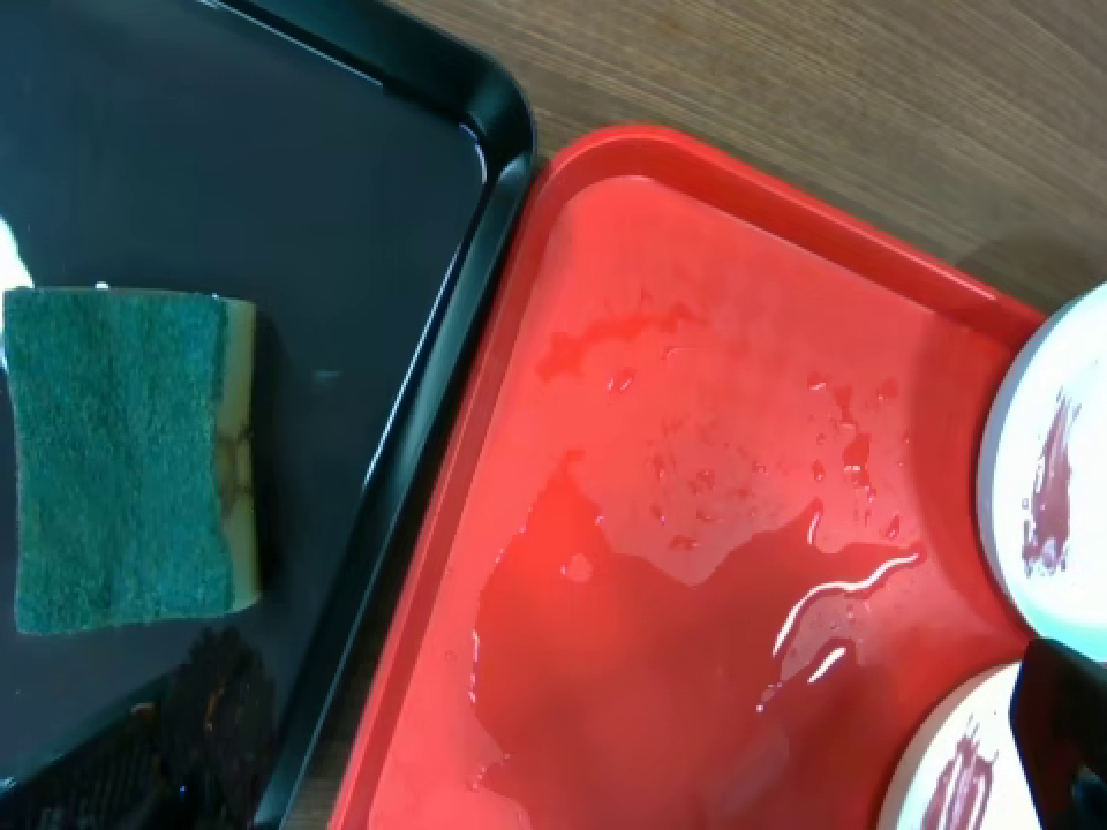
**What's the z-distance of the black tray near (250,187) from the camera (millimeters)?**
Roughly 230 millimeters.

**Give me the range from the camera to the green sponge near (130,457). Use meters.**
Estimated at 0.201 meters.

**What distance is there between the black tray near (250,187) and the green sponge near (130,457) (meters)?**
Looks like 0.088 meters.

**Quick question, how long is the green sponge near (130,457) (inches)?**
Roughly 3.5 inches at its longest.

